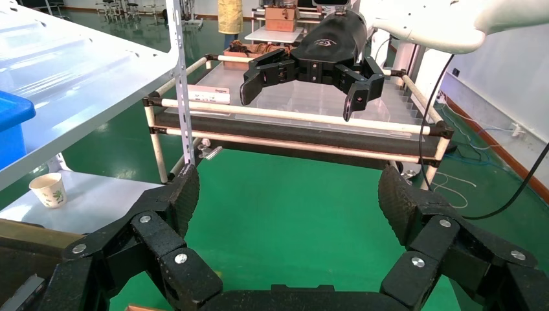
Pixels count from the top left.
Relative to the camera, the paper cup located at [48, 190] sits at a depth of 76 centimeters.
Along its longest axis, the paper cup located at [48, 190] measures 10 centimeters.
